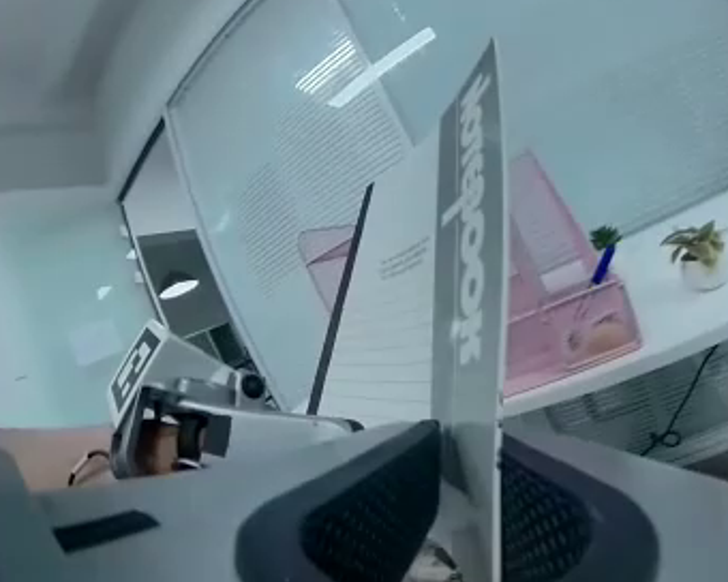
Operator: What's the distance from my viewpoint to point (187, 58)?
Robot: about 137 cm
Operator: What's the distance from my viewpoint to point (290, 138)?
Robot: about 116 cm
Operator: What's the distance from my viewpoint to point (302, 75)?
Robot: about 108 cm
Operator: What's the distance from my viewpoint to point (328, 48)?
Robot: about 99 cm
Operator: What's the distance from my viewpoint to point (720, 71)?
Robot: about 38 cm
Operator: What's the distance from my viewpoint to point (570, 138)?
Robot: about 66 cm
